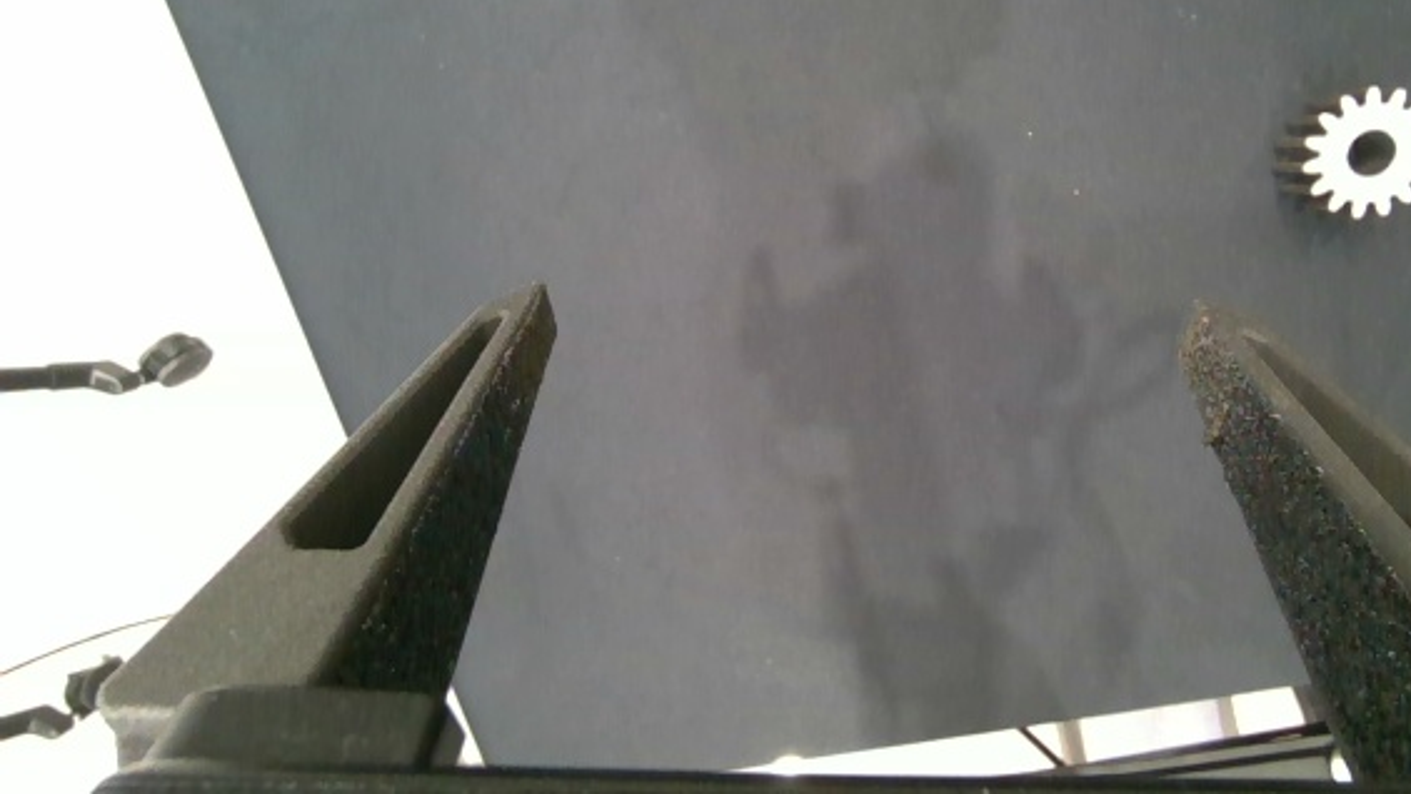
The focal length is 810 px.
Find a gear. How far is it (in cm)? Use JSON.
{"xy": [1357, 148], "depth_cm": 28.2}
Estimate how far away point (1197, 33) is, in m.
0.292
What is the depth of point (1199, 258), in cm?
30.9
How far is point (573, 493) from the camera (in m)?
0.366
